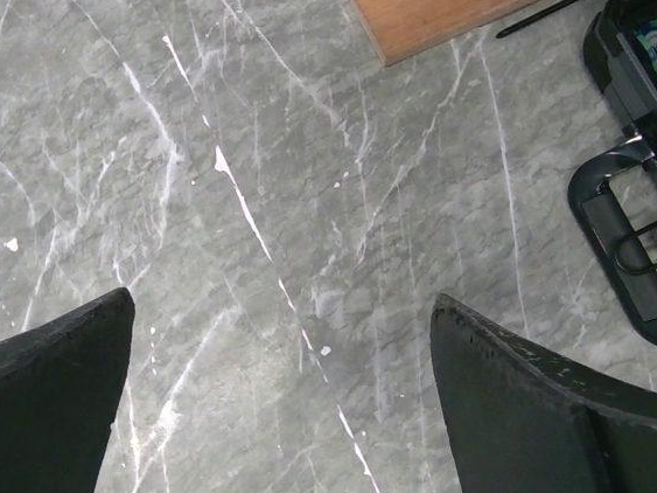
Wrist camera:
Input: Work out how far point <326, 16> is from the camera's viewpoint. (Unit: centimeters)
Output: The depth is 40.6 centimeters.
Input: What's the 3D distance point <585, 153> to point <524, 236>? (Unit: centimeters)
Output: Somewhere around 7.8 centimeters.
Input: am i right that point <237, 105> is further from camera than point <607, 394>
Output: Yes.
